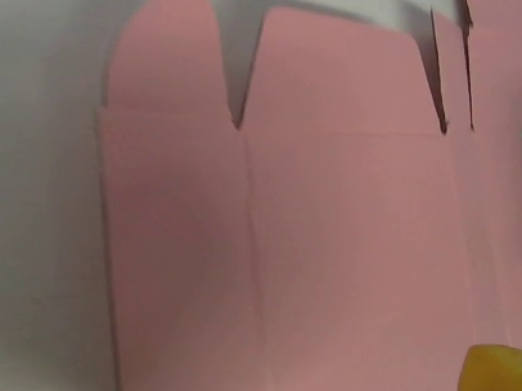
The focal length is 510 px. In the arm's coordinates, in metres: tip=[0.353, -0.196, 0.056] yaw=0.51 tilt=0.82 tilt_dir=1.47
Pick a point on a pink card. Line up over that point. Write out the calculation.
Pink card: at (331, 297)
Going straight down, the gripper lands at: (127, 343)
Error right in the image ~ 0.069 m
Error up in the image ~ 0.010 m
Image right, in the arm's axes = (cos(yaw), sin(yaw)) = (cos(0.51), sin(0.51)) = (0.873, 0.488)
Image up, in the arm's axes = (-sin(yaw), cos(yaw)) = (-0.488, 0.873)
Move = error right * image right + error up * image up = 0.069 * (0.873, 0.488) + 0.010 * (-0.488, 0.873) = (0.055, 0.042) m
New position = tip + move = (0.353, -0.196) + (0.055, 0.042) = (0.408, -0.154) m
Distance to move = sqrt(0.055**2 + 0.042**2) = 0.069 m
Already lined up (within 0.02 m)? 0.069 >= 0.02, so no
